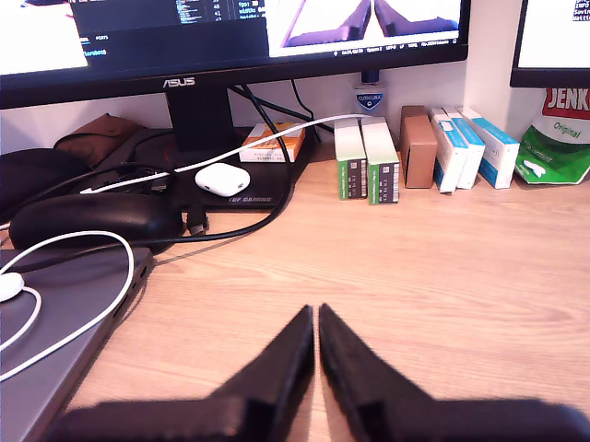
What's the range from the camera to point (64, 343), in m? 0.279
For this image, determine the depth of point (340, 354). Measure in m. 0.097
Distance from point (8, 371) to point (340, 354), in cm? 26.0
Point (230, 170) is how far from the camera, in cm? 47.4
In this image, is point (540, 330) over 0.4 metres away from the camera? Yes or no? No
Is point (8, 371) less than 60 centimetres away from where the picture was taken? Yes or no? Yes
